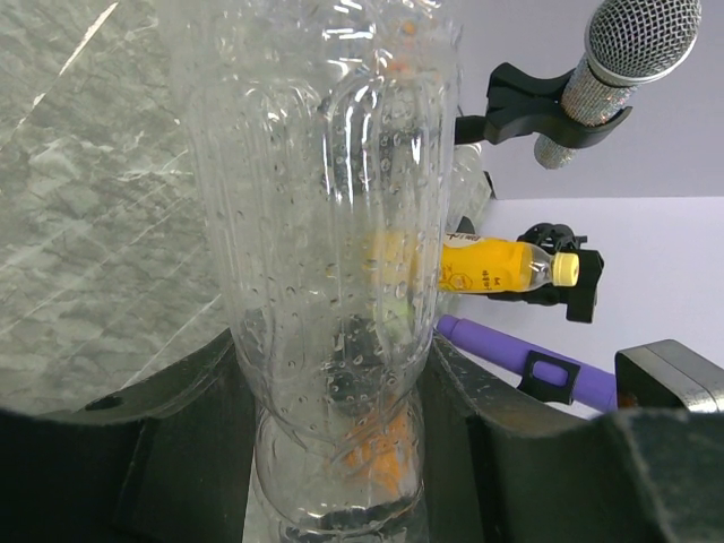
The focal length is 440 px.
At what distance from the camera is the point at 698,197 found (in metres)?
0.66

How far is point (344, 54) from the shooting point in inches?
3.31

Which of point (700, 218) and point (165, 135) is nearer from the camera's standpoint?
point (165, 135)

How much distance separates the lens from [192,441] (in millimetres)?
75

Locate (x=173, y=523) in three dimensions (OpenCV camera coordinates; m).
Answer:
(-0.031, 0.042, 0.073)

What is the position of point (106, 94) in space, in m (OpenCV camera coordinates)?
(-0.158, -0.112, 0.273)

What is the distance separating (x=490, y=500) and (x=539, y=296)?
465 millimetres

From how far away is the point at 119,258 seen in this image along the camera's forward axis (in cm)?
28.6

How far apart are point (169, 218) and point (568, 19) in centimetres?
49.9

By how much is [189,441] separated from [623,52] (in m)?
0.27

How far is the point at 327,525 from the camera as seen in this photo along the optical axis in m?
0.12

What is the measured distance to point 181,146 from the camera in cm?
31.6

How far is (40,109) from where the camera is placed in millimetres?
246

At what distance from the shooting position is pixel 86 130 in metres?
0.27

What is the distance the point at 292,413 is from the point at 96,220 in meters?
0.23

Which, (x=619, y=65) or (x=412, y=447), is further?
(x=619, y=65)

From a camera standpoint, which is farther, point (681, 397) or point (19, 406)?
point (19, 406)

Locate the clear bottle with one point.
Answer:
[329, 216]
